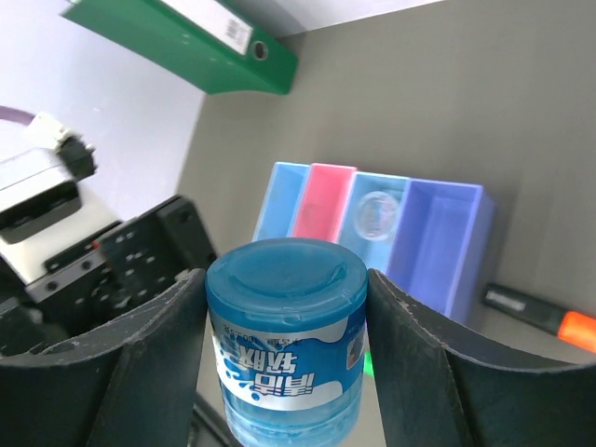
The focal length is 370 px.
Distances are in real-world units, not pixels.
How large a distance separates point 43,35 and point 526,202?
871mm

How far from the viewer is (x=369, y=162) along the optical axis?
1.712 ft

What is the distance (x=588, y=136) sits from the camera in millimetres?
354

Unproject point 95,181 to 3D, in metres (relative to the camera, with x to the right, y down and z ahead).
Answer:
(-0.458, -0.103, 0.819)

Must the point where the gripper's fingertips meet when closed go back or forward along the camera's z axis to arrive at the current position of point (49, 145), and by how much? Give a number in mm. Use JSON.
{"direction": "forward", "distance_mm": 35}

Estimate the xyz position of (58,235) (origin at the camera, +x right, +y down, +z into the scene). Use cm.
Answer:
(-13.8, 0.5, 20.9)

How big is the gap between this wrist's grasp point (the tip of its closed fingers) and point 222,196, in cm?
62.5

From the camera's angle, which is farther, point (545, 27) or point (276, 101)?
point (276, 101)

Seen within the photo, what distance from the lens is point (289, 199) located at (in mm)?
572

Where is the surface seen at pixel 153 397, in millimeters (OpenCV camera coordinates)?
(-33, 39, 83)

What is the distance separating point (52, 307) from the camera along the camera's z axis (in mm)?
207

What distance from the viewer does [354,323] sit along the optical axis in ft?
0.421

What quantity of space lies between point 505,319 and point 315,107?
428mm

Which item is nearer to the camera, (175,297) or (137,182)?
(175,297)

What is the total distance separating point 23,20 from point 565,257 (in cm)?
93.5

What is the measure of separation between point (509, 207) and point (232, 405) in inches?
14.36

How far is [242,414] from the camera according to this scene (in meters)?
0.138

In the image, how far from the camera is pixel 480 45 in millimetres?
444

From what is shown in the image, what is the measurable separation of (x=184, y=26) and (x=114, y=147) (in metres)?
0.414

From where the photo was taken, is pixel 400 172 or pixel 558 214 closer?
pixel 558 214

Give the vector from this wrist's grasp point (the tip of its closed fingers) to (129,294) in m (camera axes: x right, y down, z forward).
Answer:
(-0.106, 0.024, 0.087)

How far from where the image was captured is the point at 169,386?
9.3cm

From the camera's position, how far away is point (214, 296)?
0.126 meters

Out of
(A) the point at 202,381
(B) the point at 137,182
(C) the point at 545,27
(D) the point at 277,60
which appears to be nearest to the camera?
(C) the point at 545,27

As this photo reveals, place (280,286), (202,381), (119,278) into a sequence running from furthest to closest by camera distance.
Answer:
1. (202,381)
2. (119,278)
3. (280,286)

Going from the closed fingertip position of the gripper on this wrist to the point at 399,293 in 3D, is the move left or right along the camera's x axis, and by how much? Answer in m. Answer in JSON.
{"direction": "right", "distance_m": 0.035}

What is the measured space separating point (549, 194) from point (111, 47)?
85.6 centimetres
